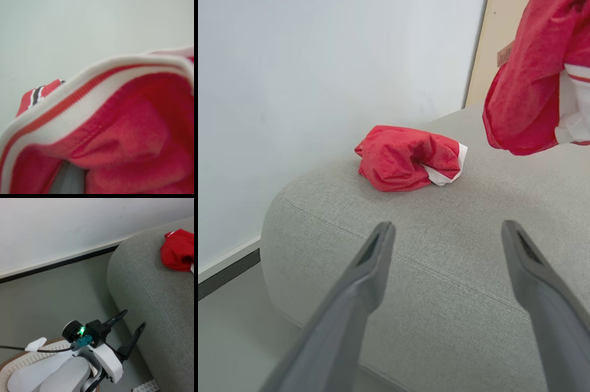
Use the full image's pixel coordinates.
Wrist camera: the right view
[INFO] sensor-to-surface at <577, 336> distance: 0.054 meters
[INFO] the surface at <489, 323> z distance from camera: 0.275 meters
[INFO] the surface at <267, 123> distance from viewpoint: 0.630 meters
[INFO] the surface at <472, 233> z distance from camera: 0.337 meters
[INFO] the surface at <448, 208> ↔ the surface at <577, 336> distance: 0.321 meters
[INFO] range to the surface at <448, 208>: 0.373 meters
